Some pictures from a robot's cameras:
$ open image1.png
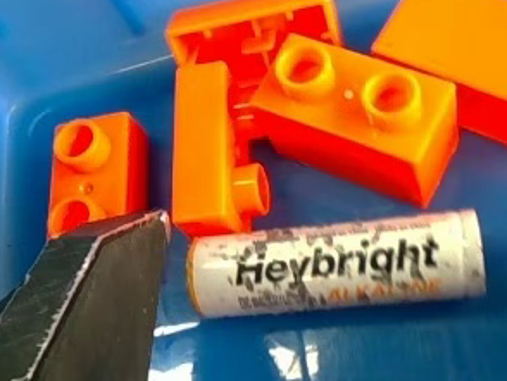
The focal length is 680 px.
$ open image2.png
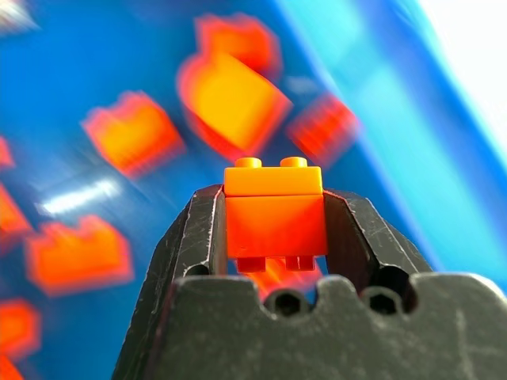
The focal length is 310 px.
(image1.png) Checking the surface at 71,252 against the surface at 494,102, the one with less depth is the surface at 71,252.
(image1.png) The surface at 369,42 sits 0.149 m from the camera.
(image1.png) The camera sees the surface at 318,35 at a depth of 0.140 m.
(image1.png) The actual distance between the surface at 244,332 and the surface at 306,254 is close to 0.023 m.
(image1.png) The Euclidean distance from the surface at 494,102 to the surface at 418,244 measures 0.030 m.
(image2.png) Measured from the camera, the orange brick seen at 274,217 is 0.095 m away.
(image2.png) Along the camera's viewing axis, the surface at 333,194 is 0.093 m out.
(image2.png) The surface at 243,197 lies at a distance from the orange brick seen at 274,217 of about 0.011 m.
